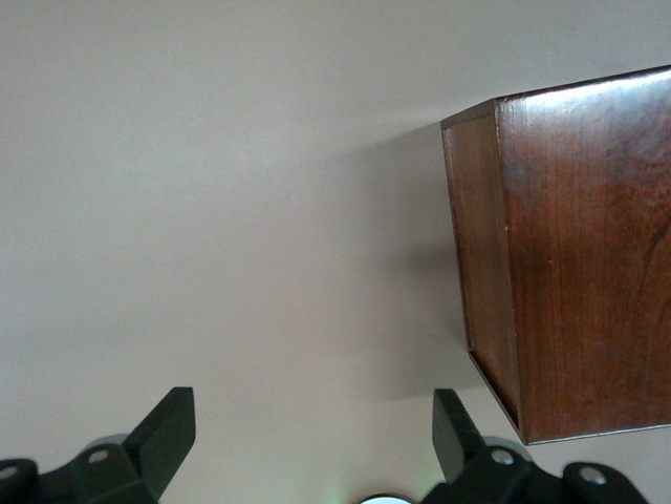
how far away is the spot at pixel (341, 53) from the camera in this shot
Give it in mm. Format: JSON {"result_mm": 533}
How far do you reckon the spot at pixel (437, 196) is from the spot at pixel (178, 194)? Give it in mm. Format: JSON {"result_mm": 369}
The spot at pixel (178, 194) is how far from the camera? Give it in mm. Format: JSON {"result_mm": 581}
